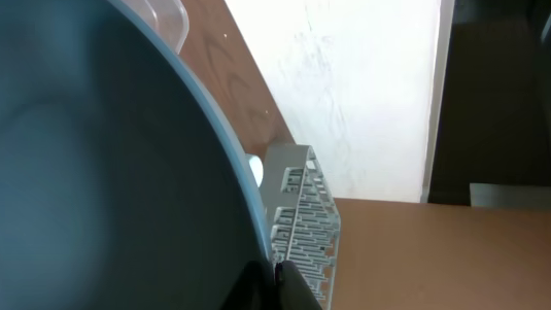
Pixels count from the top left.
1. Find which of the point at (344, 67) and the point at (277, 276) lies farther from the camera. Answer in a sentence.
The point at (344, 67) lies farther out.
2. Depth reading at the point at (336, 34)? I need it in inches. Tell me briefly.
Maybe 24.0 inches.
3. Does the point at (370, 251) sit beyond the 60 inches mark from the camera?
No
